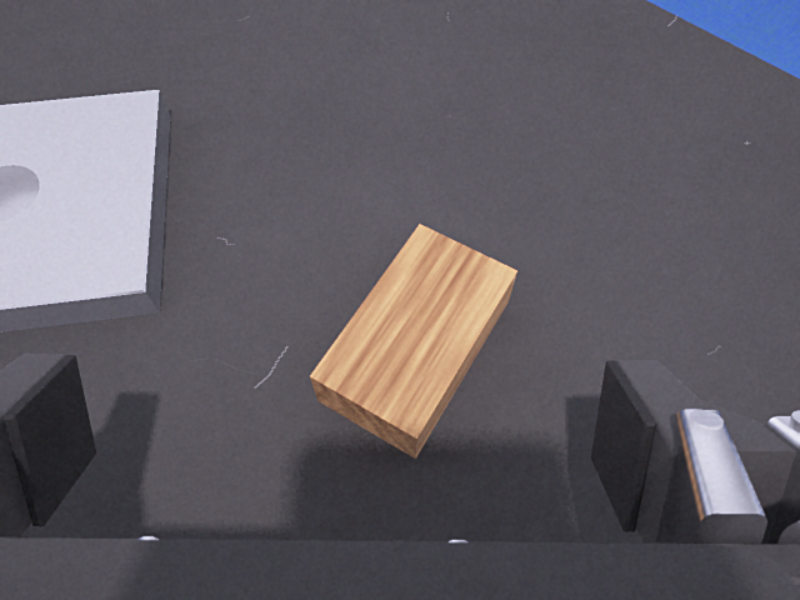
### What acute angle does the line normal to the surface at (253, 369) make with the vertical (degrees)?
0

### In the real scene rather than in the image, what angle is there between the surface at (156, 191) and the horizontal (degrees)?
88

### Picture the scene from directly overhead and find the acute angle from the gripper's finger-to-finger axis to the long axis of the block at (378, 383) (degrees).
59

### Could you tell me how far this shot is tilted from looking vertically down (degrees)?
30

